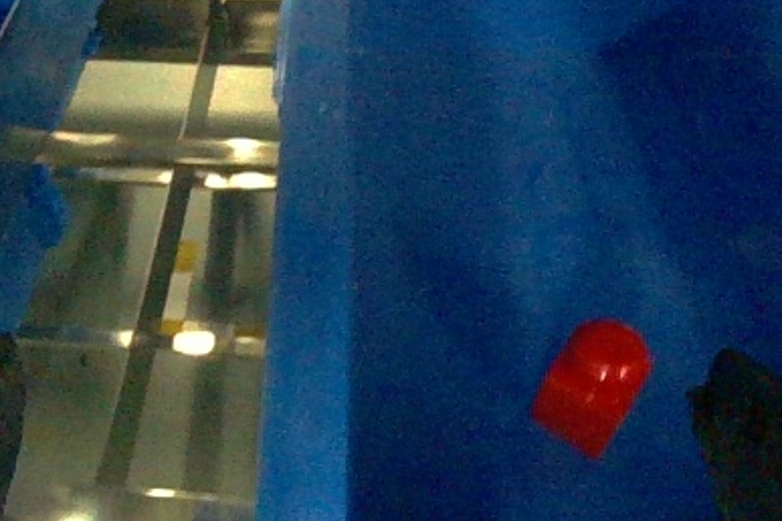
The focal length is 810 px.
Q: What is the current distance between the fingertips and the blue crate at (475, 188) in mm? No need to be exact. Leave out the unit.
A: 328
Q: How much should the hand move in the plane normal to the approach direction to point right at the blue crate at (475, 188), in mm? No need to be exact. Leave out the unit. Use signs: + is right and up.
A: [83, -140]
